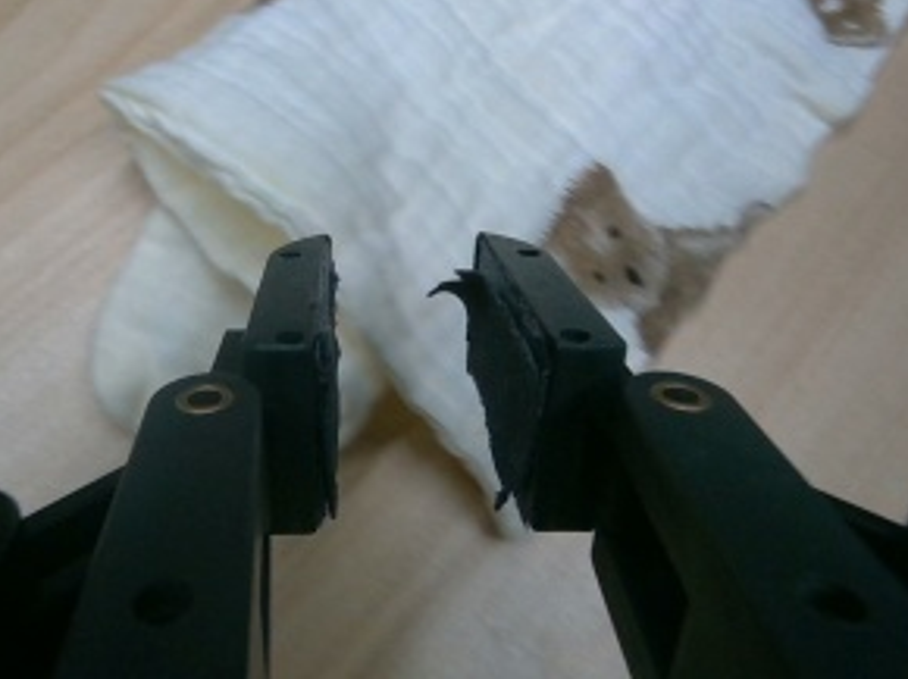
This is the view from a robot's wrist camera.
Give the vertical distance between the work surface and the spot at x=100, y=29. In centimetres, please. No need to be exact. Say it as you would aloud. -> Zero centimetres.
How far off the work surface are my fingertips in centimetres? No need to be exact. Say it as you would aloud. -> Three centimetres.
